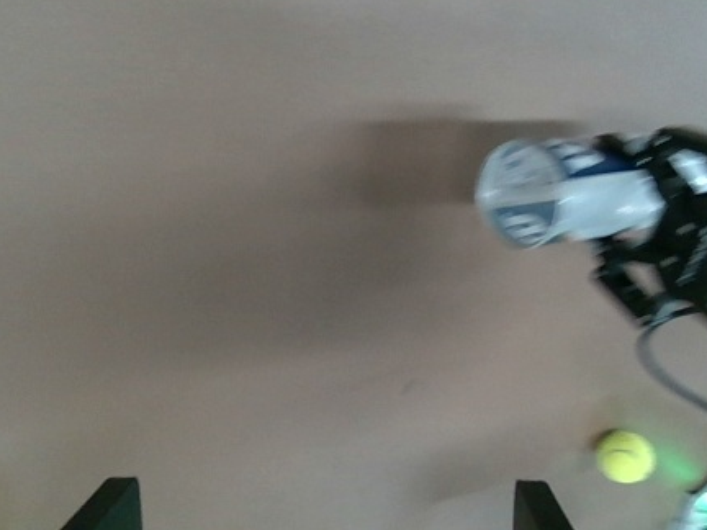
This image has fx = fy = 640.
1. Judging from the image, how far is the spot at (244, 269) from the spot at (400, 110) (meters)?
Close to 0.178 meters.
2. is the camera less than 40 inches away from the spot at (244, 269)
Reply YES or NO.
YES
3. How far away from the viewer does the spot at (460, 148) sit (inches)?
I'd estimate 21.6 inches.
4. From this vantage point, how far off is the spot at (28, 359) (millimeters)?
Its depth is about 470 millimeters.
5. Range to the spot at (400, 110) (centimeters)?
I'd estimate 50.9 centimeters.
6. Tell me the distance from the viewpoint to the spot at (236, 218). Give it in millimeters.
Depth: 490 millimeters.
